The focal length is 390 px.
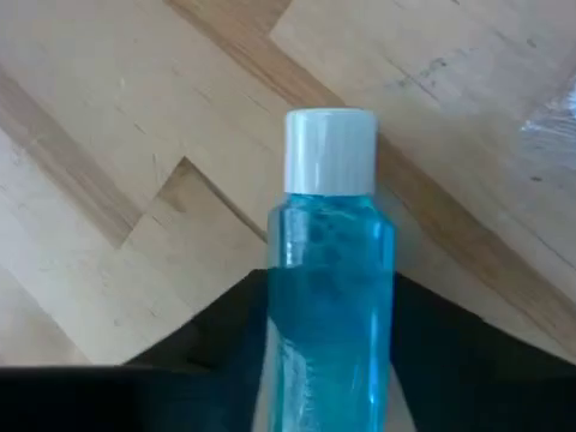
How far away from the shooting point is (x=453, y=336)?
6.9 centimetres

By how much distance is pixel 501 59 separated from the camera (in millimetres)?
70

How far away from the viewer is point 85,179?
0.097 meters

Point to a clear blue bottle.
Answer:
(330, 312)

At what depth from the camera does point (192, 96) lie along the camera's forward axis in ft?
0.286

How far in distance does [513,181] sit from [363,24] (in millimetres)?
42

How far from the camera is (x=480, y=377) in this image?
2.36 inches

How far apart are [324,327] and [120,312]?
0.176 ft

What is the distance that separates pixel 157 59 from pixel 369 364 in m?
0.085

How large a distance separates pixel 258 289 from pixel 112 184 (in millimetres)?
44

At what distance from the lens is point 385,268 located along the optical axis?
86 millimetres

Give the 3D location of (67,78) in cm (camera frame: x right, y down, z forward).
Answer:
(-5.5, -3.4, 9.6)

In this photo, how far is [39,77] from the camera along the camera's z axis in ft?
0.325

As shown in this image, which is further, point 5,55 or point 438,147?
point 5,55

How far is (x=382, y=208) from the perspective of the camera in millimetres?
83

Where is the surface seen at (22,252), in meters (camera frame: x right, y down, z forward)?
(-0.074, 0.010, 0.107)
